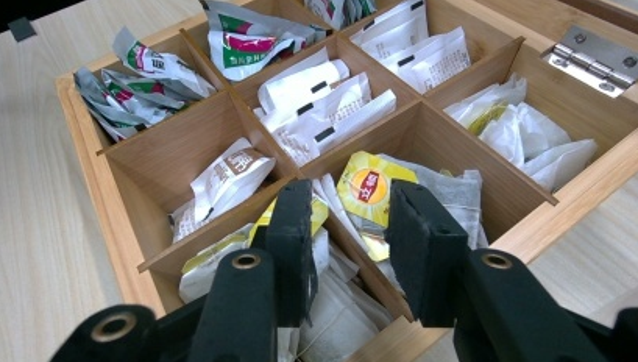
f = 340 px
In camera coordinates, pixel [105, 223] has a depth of 5.5 inches.
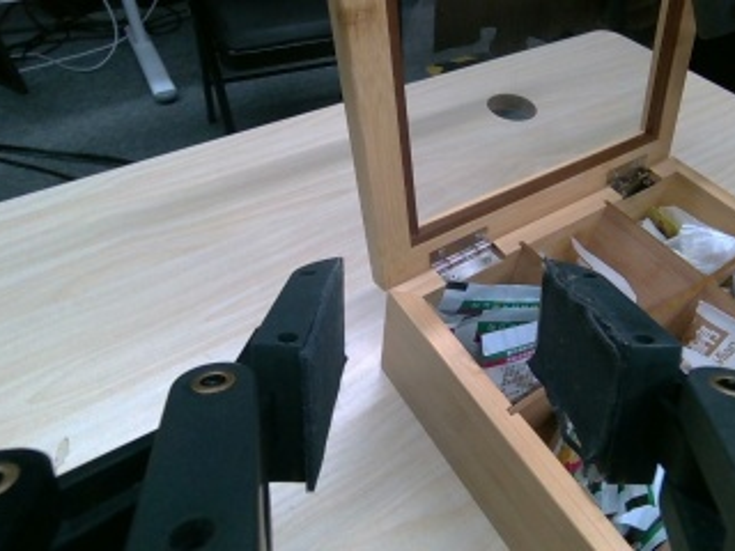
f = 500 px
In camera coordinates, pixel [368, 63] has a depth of 7.4 inches.
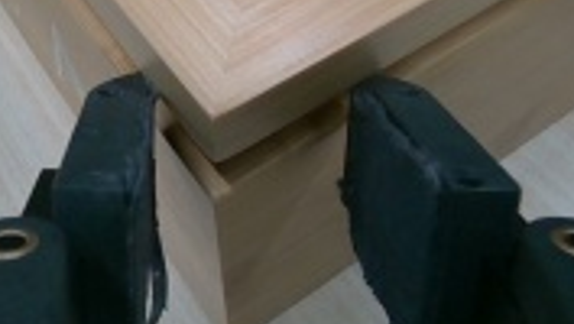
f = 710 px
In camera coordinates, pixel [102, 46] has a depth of 3.8 inches.
